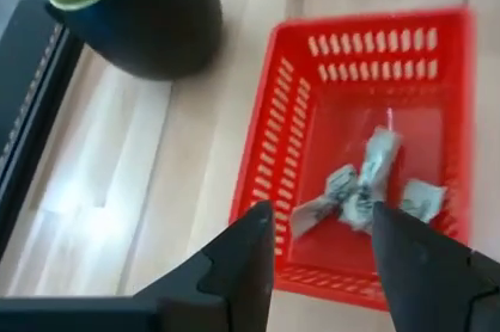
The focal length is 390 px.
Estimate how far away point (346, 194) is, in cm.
22.9
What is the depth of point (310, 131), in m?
0.26
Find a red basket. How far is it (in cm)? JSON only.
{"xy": [364, 73], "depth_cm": 25.1}
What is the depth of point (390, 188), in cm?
23.0
